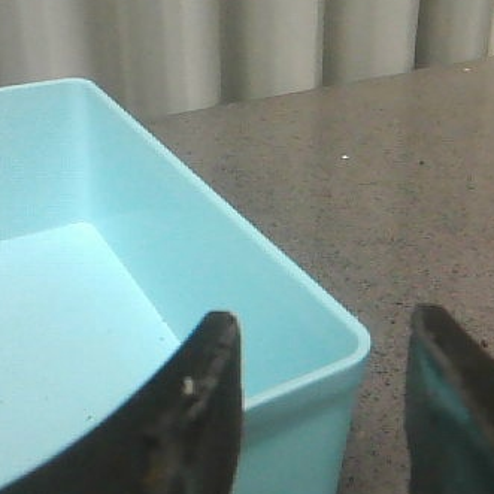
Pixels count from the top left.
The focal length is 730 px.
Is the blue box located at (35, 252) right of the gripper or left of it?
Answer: left
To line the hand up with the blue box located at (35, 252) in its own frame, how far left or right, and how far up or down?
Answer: left 17.2 centimeters, down 12.6 centimeters
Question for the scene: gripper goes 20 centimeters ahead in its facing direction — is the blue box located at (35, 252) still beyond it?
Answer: yes
